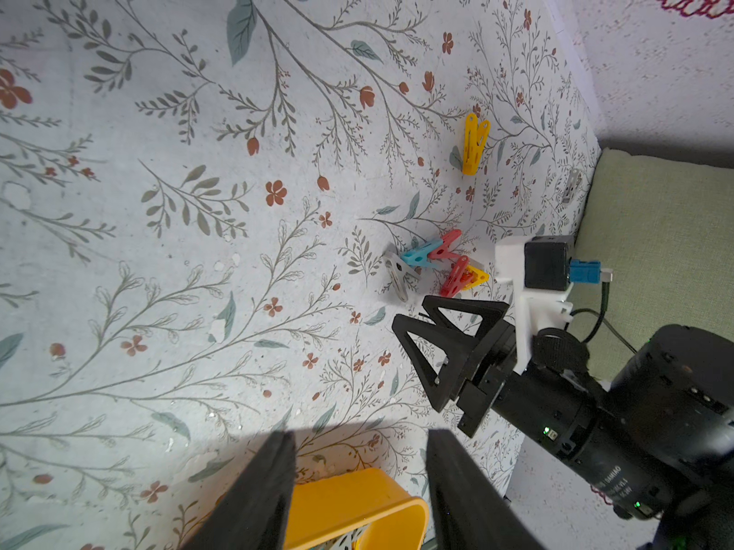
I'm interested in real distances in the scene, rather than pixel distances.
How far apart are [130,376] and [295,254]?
0.404 feet

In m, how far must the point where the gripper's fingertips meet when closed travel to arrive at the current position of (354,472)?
0.282

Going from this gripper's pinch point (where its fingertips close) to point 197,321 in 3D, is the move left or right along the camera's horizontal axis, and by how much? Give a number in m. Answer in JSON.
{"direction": "left", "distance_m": 0.112}

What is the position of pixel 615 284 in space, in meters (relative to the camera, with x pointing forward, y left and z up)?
(0.524, -0.426, -0.015)

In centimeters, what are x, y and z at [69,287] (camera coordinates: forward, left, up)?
(16.0, 15.4, -0.6)

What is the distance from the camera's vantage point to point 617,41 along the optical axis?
1.365ft

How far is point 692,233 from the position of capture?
1.564 ft

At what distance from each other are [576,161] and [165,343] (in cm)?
62.6

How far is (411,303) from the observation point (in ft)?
1.099

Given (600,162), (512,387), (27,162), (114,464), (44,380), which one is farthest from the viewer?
(600,162)

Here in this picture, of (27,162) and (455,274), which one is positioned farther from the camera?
(455,274)

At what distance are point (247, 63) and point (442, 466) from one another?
0.219 meters

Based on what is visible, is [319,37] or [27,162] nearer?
[27,162]

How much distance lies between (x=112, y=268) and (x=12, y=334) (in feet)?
0.162

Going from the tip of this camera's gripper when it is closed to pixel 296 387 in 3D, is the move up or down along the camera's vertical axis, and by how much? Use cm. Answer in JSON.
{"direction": "down", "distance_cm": 4.0}

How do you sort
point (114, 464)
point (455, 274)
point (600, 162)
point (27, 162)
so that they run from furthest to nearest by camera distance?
point (600, 162) > point (455, 274) > point (114, 464) > point (27, 162)

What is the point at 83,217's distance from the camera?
15.7cm

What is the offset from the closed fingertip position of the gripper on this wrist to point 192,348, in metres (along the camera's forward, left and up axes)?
(0.109, 0.116, 0.004)

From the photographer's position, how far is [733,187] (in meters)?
0.471

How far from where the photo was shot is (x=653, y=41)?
0.397 metres

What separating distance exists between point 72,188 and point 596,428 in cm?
33.9

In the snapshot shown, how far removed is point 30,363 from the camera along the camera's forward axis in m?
0.157

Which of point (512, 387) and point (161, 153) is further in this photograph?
point (512, 387)

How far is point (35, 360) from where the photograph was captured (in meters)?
0.158

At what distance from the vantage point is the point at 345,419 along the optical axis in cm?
31.2

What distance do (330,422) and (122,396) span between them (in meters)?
0.172

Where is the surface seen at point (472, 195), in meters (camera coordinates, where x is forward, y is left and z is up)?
(0.359, -0.123, 0.087)
